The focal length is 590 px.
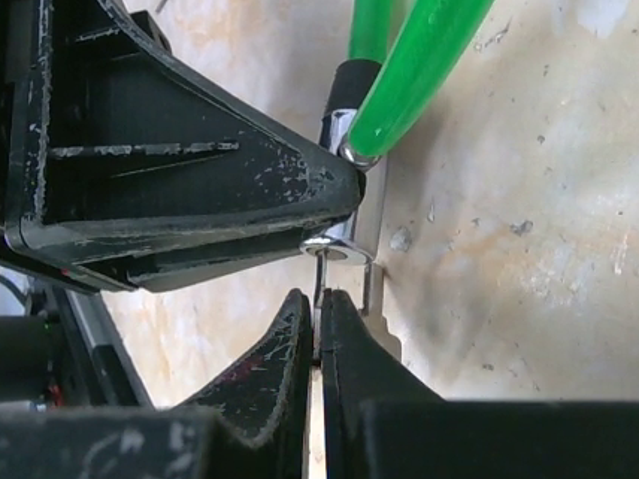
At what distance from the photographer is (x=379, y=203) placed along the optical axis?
160mm

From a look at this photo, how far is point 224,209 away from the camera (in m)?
0.150

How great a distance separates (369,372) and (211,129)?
9.2 centimetres

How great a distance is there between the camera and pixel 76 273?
0.169m

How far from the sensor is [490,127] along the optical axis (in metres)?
0.158

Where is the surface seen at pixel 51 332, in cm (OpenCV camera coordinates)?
(-19.7, 6.8, 43.6)

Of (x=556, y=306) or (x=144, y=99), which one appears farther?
(x=144, y=99)

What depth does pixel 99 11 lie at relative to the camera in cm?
16.9

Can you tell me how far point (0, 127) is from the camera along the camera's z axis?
6.15 inches

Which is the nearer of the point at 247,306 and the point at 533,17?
the point at 533,17

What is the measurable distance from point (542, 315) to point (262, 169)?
0.079 metres

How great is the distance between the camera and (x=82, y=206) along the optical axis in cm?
15.6

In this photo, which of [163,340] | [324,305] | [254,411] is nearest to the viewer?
[254,411]

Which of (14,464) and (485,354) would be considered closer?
(14,464)

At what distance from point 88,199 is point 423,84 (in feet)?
0.313

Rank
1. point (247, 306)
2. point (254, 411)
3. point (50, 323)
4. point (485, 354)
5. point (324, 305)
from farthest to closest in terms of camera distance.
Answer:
1. point (50, 323)
2. point (247, 306)
3. point (485, 354)
4. point (324, 305)
5. point (254, 411)

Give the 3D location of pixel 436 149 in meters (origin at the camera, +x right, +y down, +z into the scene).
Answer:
(0.035, -0.027, 0.173)

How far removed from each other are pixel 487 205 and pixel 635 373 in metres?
0.055

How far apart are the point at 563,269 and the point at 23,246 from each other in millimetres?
130

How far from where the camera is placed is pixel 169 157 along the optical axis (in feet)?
0.506

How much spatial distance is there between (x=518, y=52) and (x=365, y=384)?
10.7 centimetres

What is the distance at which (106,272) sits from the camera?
17.4 centimetres

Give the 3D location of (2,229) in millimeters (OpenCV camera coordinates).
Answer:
(-78, -3, 146)
